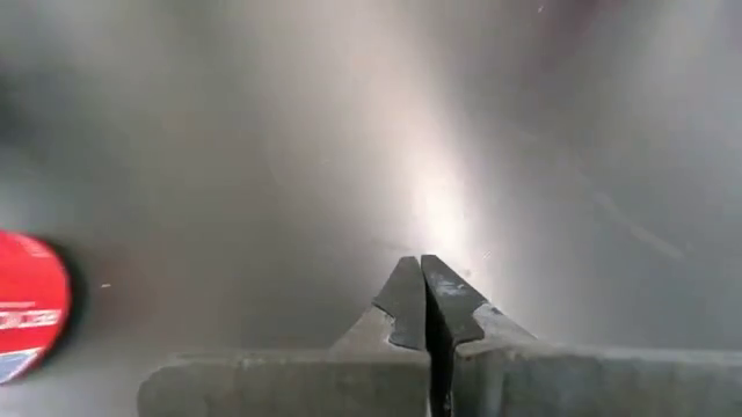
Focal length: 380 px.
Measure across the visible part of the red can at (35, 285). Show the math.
True size ≈ 5.3 cm
Edges: (35, 239), (35, 366)
Apparent size = 366 - 239 = 127 px
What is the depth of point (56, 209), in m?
0.175
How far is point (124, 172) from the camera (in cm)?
18.1
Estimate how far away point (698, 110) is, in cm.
21.2
